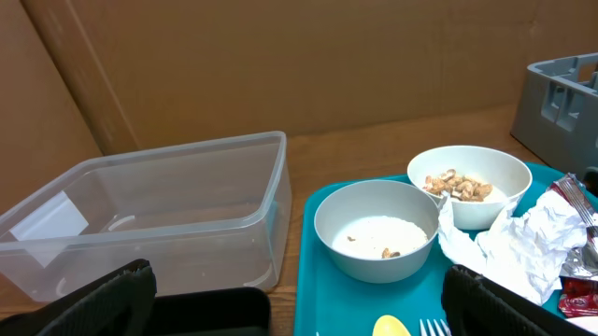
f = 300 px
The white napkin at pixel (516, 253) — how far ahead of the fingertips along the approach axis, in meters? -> 0.118
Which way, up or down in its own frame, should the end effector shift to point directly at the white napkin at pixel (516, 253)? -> down
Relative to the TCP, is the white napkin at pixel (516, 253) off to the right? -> Yep
